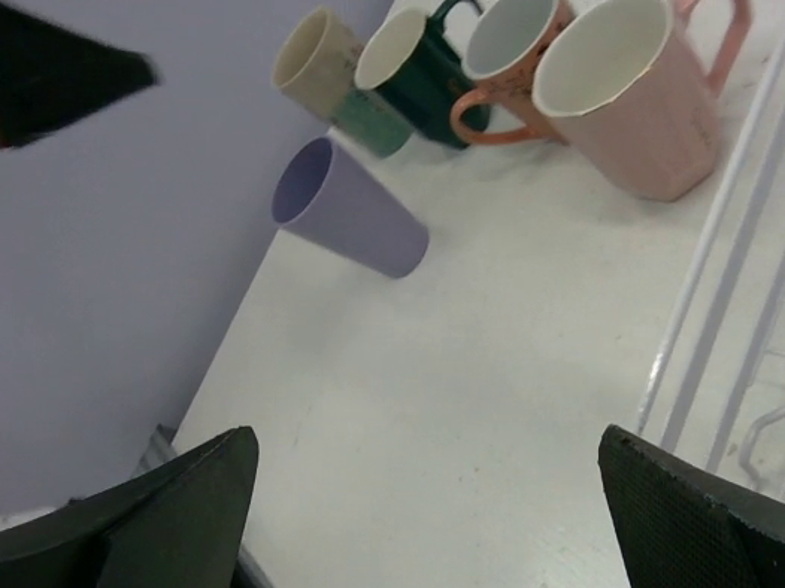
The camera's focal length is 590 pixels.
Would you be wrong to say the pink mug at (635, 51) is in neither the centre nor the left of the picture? No
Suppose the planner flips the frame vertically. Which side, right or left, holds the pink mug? Right
